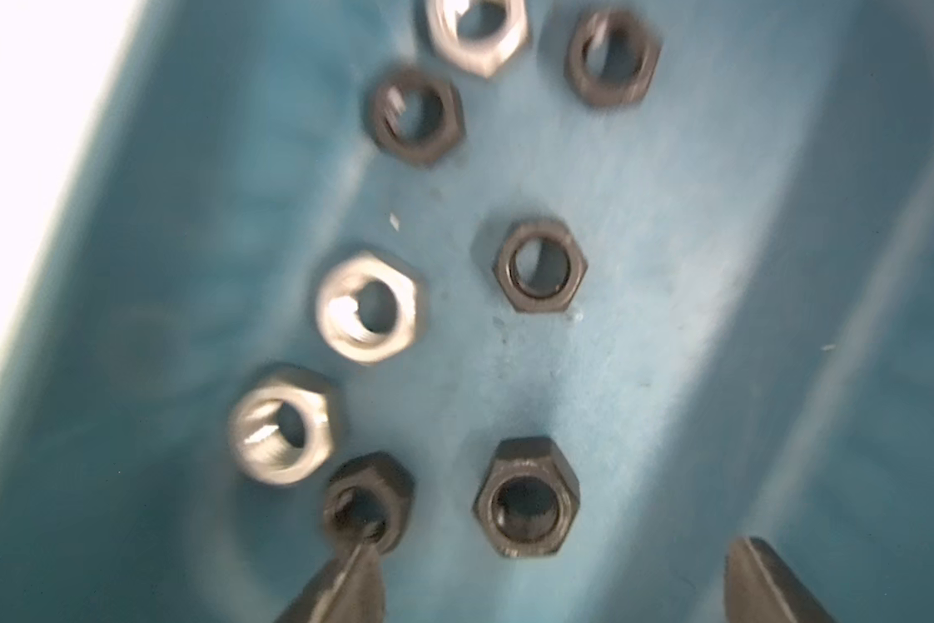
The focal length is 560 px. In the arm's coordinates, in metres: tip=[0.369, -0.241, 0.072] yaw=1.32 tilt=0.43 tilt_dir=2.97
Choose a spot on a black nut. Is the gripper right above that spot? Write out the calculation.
Black nut: at (529, 501)
Where the gripper would land: (535, 454)
Gap right in the image ≈ -0.002 m
Gap up in the image ≈ -0.014 m
Image right, in the arm's axes = (cos(yaw), sin(yaw)) = (cos(1.32), sin(1.32)) = (0.248, 0.969)
Image up, in the arm's axes = (-sin(yaw), cos(yaw)) = (-0.969, 0.248)
Move = gap right * image right + gap up * image up = -0.002 * (0.248, 0.969) + (-0.014) * (-0.969, 0.248) = (0.013, -0.005) m
Target = tip + move = (0.369, -0.241) + (0.013, -0.005) = (0.382, -0.246) m
Length of the move = sqrt(0.013^2 + (-0.005)^2) = 0.014 m
Lined up (within 0.02 m)? 0.014 < 0.02, so yes
